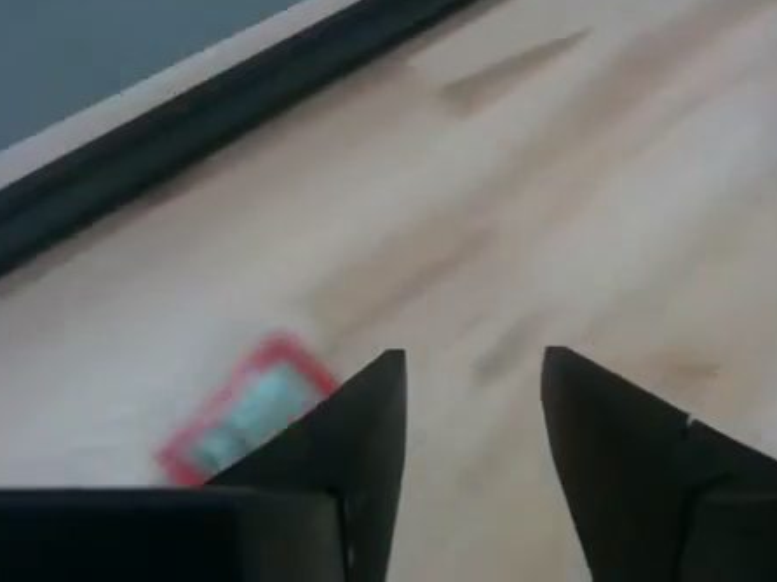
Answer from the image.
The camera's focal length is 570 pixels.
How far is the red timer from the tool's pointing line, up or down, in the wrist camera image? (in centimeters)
6.2 cm down
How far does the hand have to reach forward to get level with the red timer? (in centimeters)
9.9 cm
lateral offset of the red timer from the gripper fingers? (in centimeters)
7.0 cm left
